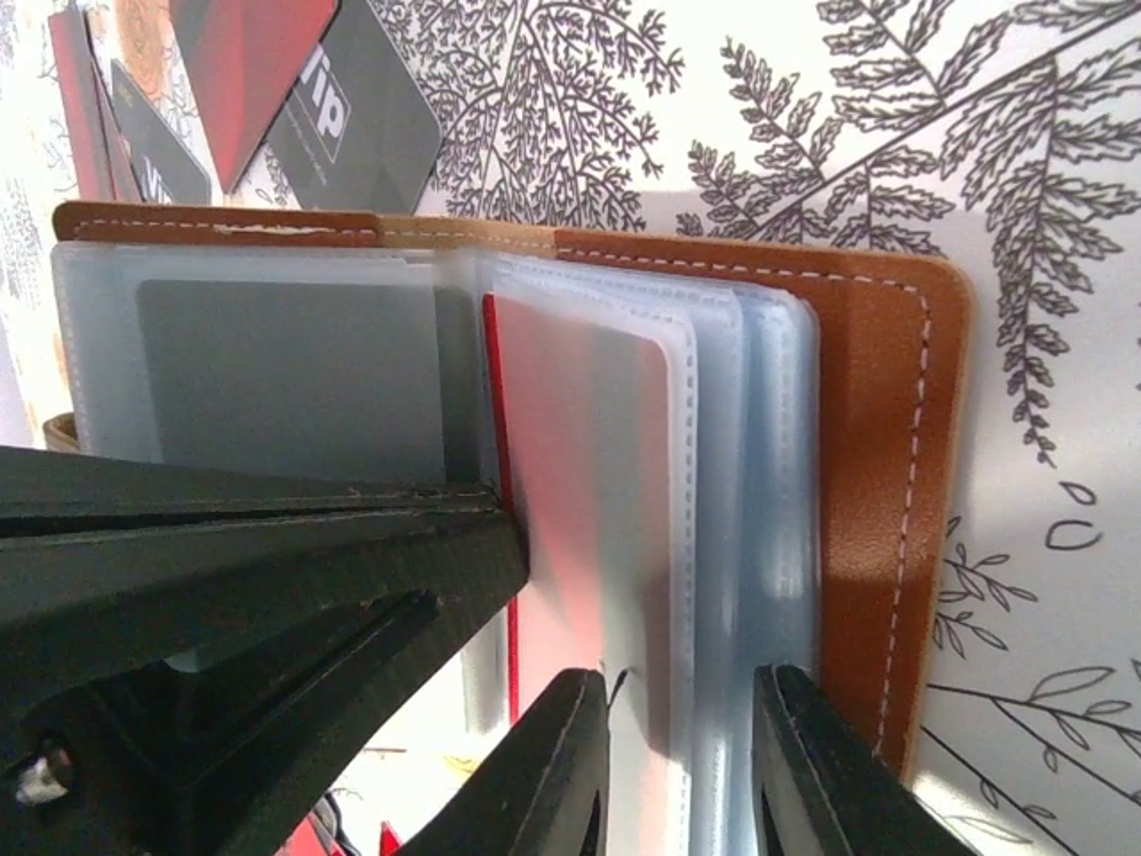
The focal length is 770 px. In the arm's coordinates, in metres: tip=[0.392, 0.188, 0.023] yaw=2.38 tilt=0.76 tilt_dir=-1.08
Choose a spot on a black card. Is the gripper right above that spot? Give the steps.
Black card: pixel (353, 134)
Going straight down, the gripper lands at: (692, 706)
Gap right in the image ≈ -0.098 m
Gap up in the image ≈ 0.081 m
Image right, in the arm's axes = (cos(yaw), sin(yaw)) = (cos(2.38), sin(2.38)) = (-0.724, 0.690)
Image up, in the arm's axes = (-sin(yaw), cos(yaw)) = (-0.690, -0.724)
Move = gap right · image right + gap up · image up = -0.098 · (-0.724, 0.690) + 0.081 · (-0.690, -0.724) = (0.015, -0.126) m
Target = tip + move = (0.392, 0.188) + (0.015, -0.126) = (0.407, 0.062) m
Length of the move = √(0.015² + (-0.126)²) = 0.127 m
Lined up (within 0.02 m)? 0.127 ≥ 0.02, so no
